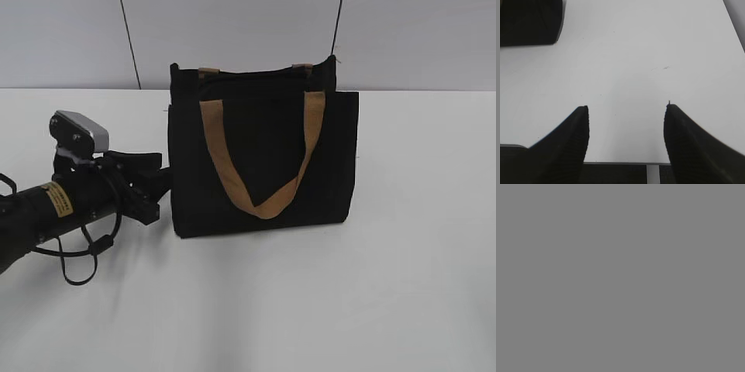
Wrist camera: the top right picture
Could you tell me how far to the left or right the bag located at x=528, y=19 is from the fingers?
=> Left: 18.6 cm
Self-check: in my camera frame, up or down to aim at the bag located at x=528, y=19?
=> Up
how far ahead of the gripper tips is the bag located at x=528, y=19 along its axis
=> 30.4 cm
